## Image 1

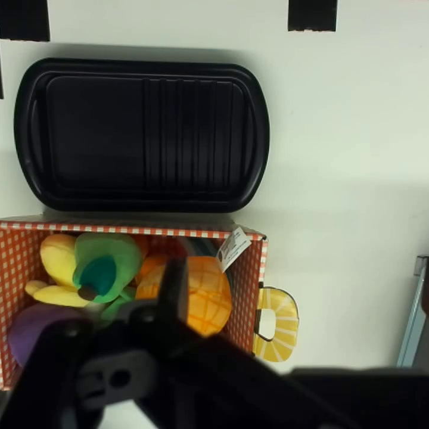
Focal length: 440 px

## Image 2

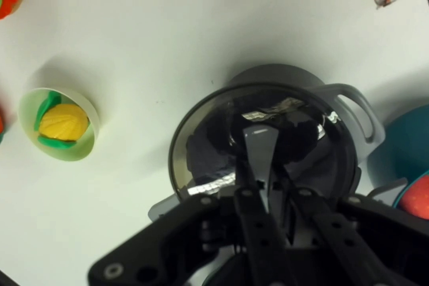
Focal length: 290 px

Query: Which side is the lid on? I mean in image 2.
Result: Right.
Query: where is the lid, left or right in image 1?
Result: Left.
